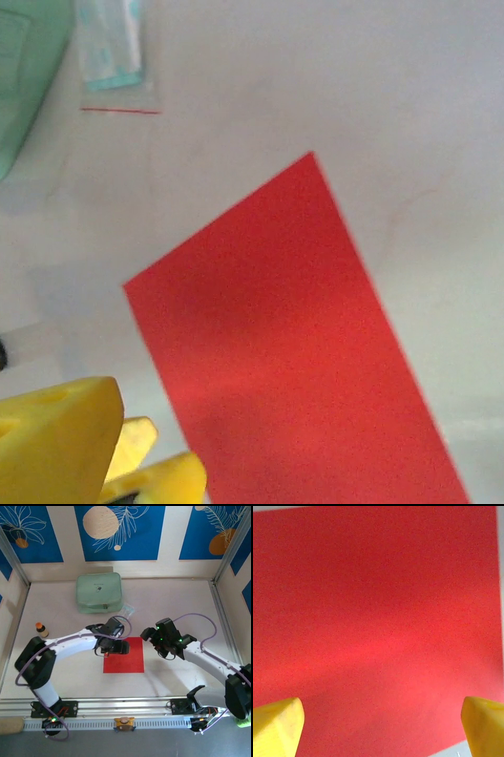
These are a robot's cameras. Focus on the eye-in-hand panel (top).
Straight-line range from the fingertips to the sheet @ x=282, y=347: 129 millimetres.
